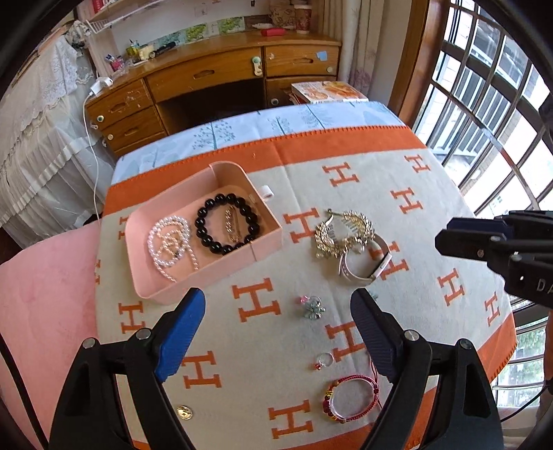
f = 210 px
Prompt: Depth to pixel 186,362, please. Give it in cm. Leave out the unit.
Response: 19.9

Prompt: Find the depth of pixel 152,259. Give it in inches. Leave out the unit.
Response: 10.1

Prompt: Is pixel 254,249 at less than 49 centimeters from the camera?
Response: Yes.

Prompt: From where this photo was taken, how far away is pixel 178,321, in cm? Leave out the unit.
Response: 8.1

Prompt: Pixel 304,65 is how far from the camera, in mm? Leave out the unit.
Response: 695

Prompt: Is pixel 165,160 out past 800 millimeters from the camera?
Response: No.

